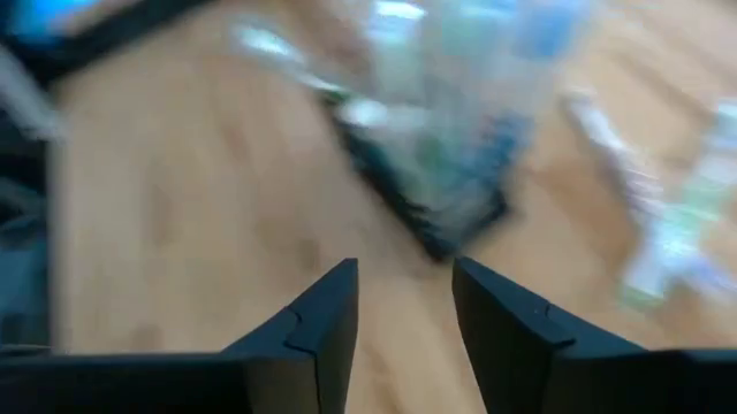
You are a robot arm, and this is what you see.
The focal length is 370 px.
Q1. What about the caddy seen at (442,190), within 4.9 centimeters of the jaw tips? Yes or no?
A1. No

